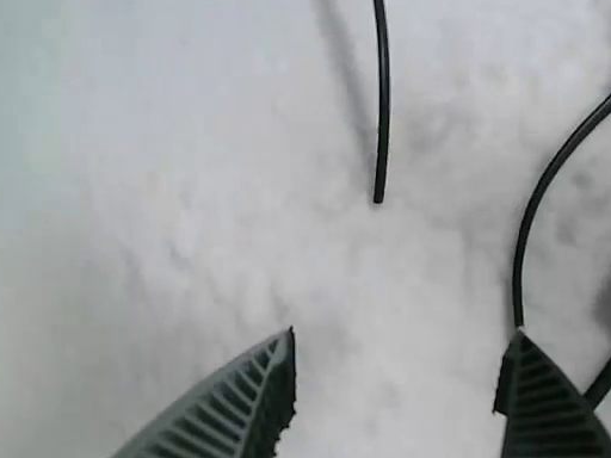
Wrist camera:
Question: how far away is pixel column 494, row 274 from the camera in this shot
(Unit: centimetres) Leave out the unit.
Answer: 18.0

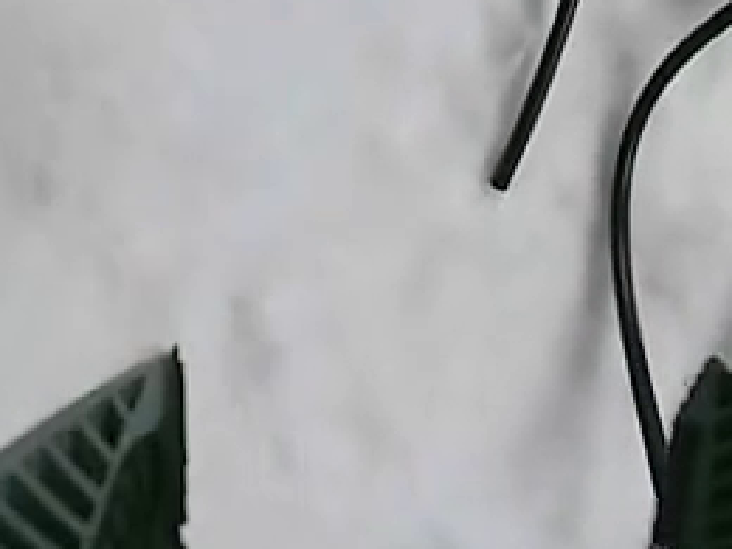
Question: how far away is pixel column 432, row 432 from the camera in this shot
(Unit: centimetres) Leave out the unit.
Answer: 23.5

